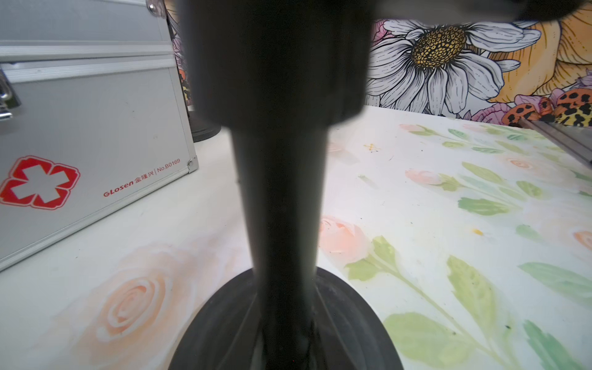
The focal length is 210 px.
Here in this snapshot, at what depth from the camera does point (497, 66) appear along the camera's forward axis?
0.457m

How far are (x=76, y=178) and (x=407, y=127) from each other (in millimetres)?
486

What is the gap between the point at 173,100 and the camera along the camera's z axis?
0.211 metres

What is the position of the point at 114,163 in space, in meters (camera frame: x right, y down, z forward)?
(-0.154, -0.013, 0.182)

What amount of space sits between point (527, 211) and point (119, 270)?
37.7 cm

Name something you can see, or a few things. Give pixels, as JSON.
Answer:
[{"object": "black pole", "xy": [281, 208]}]

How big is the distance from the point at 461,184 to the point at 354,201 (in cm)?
14.5

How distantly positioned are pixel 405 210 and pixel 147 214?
0.830 feet

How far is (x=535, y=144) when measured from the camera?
35.6 centimetres

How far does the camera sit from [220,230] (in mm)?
184

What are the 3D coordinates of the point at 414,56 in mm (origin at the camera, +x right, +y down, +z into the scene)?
(312, -287, 516)

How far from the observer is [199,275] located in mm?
149

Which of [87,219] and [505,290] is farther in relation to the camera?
[87,219]

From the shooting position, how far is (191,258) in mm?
160

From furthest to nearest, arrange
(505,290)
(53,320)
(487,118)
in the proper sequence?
(487,118), (505,290), (53,320)

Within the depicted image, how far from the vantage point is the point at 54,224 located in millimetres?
159

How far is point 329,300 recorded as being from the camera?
0.132 m

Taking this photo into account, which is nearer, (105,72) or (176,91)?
(105,72)
